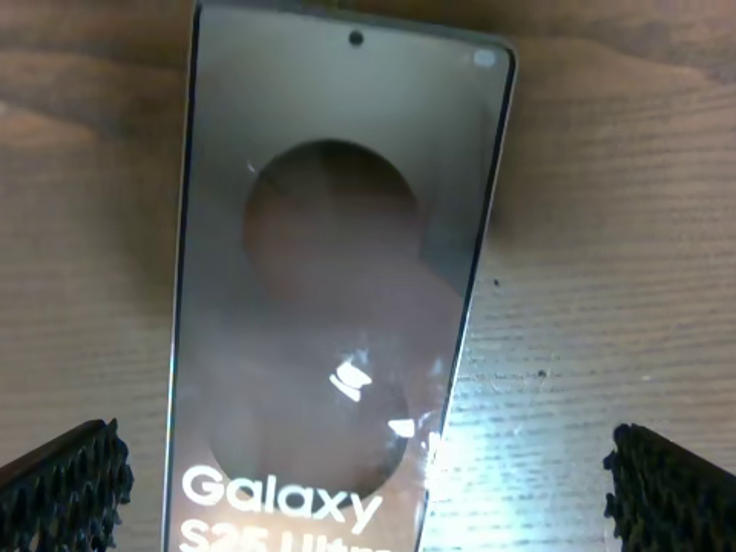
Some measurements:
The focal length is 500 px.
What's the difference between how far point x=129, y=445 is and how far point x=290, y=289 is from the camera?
About 2.1 centimetres
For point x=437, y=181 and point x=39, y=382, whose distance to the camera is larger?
Point x=39, y=382
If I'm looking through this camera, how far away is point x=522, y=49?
About 12.5 centimetres
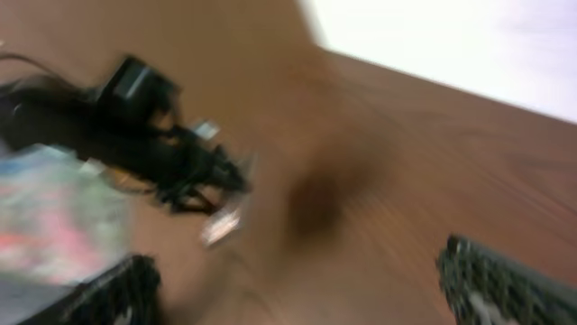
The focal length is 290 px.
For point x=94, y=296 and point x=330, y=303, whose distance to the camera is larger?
Point x=330, y=303
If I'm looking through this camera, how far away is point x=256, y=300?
About 47.2 centimetres
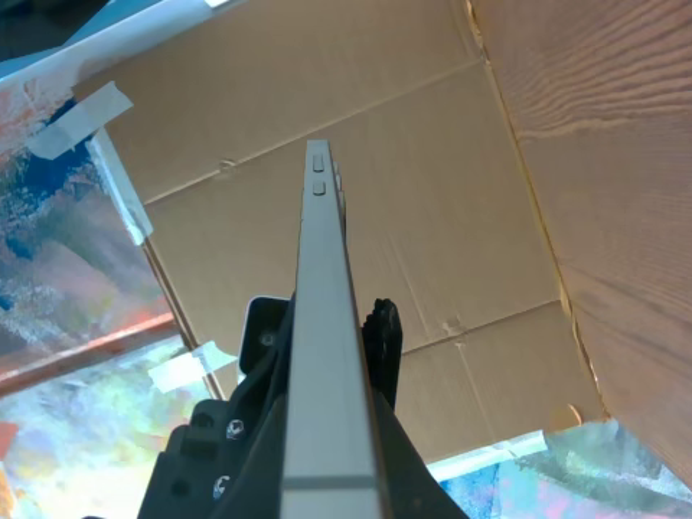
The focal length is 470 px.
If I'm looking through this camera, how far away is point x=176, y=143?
About 71.1 centimetres
